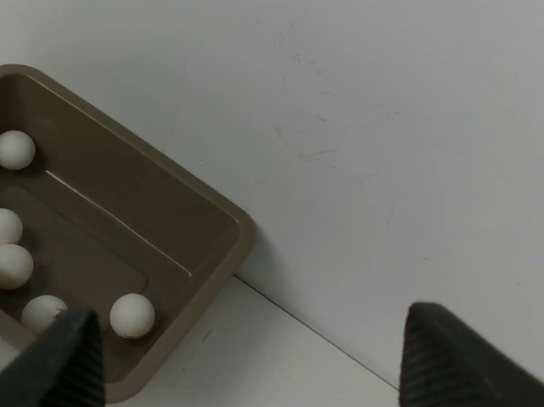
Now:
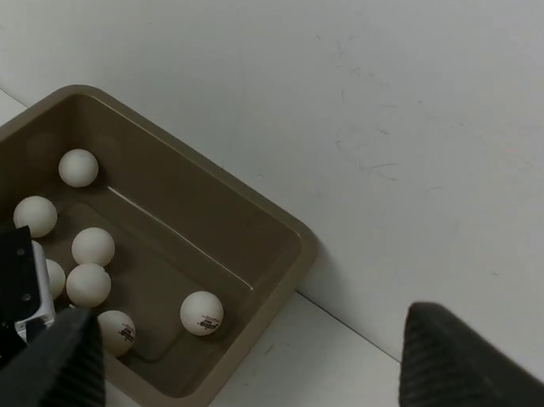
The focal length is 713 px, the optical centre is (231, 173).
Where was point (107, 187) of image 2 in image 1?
[44, 170]
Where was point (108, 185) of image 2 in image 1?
[45, 168]
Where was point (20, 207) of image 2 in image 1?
out of view
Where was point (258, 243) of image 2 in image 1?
[197, 229]
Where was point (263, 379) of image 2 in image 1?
[199, 363]
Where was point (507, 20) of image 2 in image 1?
[442, 11]
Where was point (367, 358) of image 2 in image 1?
[302, 343]
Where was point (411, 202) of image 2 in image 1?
[347, 189]
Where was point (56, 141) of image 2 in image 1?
out of view
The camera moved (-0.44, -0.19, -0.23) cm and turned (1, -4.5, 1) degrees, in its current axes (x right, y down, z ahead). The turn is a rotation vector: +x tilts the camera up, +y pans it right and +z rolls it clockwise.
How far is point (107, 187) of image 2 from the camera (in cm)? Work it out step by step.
In image 1: (44, 170)
Lens distortion: small
With the camera's turn undone = (44, 170) rotated by (-1, 4.5, -1) degrees = (103, 185)
Disparity in x = 103 - 107 = -4 px, too small to triangulate
Depth by eye ≈ 76.1 cm
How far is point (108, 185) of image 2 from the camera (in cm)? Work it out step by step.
In image 1: (45, 168)
Lens distortion: small
With the camera's turn undone = (45, 168) rotated by (-1, 4.5, -1) degrees = (104, 183)
Disparity in x = 104 - 108 = -4 px, too small to triangulate
Depth by eye ≈ 76.2 cm
